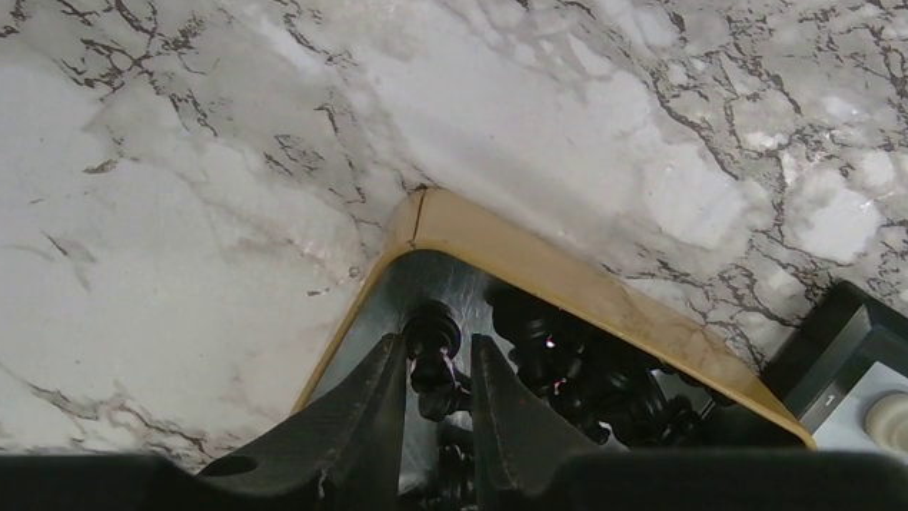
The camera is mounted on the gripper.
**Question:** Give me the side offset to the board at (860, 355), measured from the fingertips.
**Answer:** 117 mm to the right.

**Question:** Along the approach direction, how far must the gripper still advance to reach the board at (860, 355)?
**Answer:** 10 mm.

